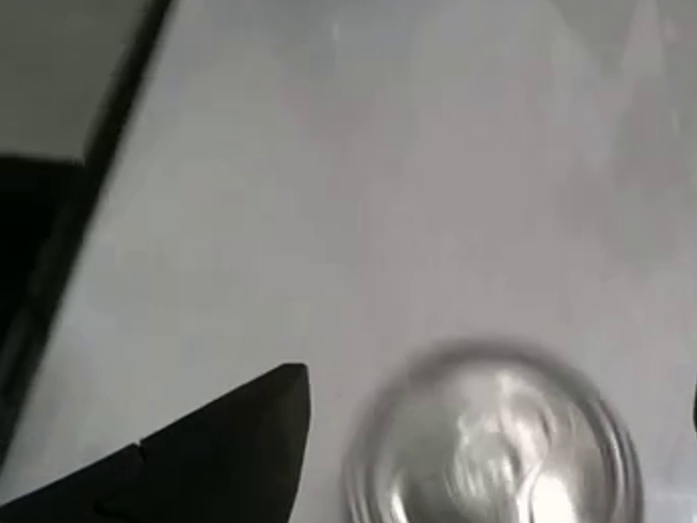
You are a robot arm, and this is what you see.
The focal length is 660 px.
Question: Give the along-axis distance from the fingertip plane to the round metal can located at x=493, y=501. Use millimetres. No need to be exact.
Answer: 92 millimeters forward.

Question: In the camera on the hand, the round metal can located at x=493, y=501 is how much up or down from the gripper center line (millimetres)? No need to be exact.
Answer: It's 97 millimeters down.

